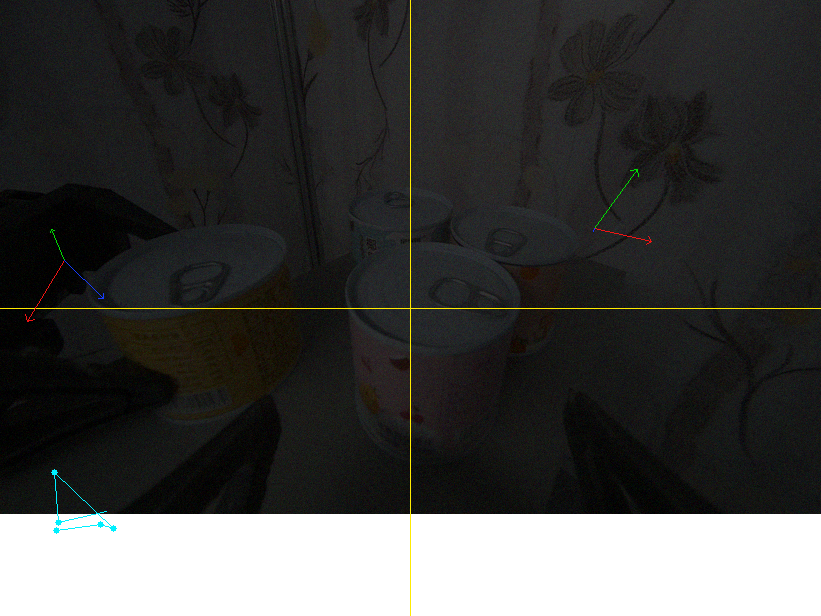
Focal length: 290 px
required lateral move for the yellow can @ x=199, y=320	left
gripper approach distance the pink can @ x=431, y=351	0.01 m
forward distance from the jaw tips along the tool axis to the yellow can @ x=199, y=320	0.03 m
